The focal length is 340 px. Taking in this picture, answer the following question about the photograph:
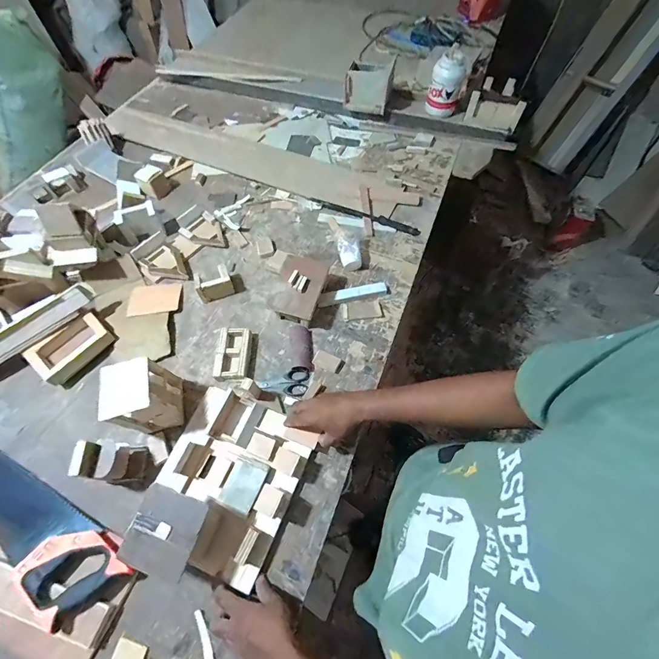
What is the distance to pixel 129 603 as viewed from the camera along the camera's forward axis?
1.786ft

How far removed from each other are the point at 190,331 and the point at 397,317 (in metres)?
0.481

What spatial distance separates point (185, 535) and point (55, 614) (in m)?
0.229

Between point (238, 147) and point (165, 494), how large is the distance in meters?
1.013

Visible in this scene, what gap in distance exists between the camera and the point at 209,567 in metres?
0.559

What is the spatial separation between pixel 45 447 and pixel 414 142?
4.157 feet

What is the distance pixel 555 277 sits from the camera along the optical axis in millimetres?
1861

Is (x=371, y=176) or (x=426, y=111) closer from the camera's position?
(x=371, y=176)

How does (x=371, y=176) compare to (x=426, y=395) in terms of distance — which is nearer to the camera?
(x=426, y=395)

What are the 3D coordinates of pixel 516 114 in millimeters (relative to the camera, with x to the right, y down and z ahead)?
(593, -681, 1085)

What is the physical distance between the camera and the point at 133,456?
2.091 feet

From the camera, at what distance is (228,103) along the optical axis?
1.298 metres

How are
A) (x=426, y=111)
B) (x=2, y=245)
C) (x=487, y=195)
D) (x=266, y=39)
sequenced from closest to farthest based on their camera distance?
(x=2, y=245) → (x=426, y=111) → (x=266, y=39) → (x=487, y=195)

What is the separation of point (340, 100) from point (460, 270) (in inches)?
38.41

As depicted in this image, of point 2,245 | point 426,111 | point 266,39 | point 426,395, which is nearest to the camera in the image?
point 426,395

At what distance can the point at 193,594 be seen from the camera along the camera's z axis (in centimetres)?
54.7

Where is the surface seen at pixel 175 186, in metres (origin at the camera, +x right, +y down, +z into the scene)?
(-0.459, -0.428, 1.025)

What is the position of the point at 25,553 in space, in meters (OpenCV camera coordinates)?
(-0.498, 0.367, 0.561)

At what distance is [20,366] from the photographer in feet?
2.529

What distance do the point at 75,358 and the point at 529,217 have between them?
233.0 cm

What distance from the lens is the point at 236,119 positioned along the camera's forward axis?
1.248 meters

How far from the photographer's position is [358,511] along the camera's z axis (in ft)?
4.417

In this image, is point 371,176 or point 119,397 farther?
point 371,176
